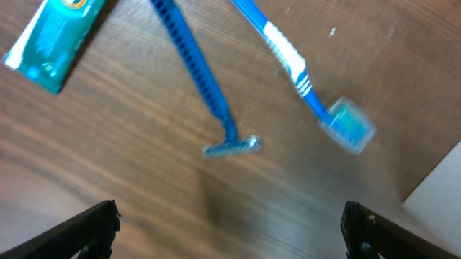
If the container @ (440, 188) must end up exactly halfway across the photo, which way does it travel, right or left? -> left
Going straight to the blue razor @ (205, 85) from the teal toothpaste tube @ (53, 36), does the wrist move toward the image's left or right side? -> right
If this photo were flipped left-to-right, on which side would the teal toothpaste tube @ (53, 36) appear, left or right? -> right
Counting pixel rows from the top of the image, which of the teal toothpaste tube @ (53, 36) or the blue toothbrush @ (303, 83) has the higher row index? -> the blue toothbrush
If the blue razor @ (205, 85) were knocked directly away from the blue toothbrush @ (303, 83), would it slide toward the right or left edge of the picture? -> left
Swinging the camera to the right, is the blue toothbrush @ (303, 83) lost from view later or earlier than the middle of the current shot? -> later
